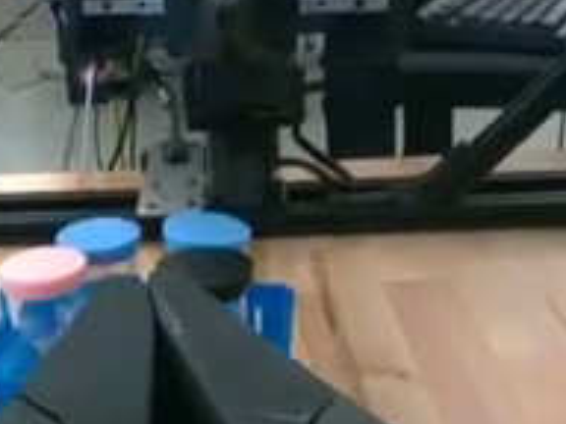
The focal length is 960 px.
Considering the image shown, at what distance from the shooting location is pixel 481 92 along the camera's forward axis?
102.8 centimetres

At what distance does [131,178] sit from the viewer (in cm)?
85.0

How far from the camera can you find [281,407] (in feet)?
0.24

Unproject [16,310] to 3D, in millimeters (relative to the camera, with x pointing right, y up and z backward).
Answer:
(-129, -48, -451)

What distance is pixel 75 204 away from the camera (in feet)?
2.57

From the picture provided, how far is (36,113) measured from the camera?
410.7 centimetres

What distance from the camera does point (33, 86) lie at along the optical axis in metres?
4.55

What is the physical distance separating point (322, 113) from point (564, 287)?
46.4 centimetres

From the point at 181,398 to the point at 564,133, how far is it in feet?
3.15

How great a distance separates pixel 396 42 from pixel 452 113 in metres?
0.51

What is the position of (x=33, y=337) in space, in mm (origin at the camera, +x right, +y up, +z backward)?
(-121, -61, -455)

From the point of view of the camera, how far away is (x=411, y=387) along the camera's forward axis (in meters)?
0.55

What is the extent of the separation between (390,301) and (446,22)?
1.543 feet

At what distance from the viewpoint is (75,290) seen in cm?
45.3

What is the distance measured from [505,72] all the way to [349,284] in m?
0.42

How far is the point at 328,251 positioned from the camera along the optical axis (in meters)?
0.72

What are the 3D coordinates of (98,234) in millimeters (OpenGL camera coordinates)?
(-96, -12, -491)
